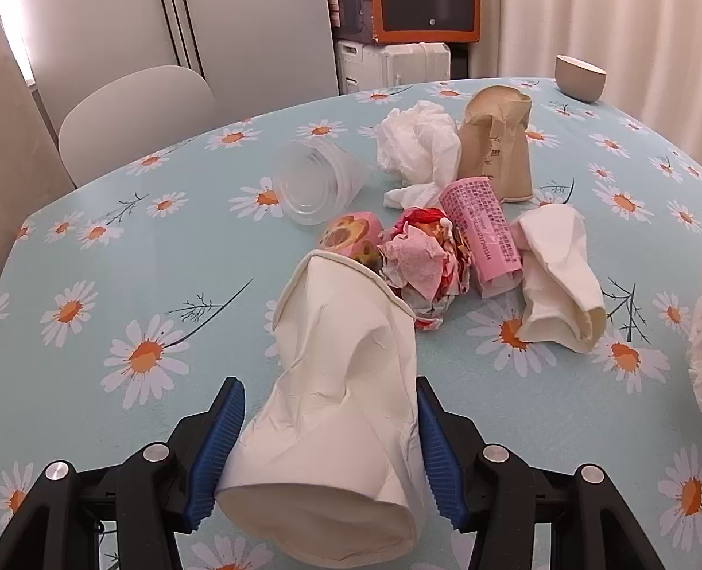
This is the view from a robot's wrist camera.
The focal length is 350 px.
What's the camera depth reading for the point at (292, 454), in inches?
The camera is 3.0 inches from the point at (292, 454).
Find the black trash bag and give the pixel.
This photo doesn't show any black trash bag.
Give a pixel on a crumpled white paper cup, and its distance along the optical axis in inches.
(342, 399), 3.6 inches
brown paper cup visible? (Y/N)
Y
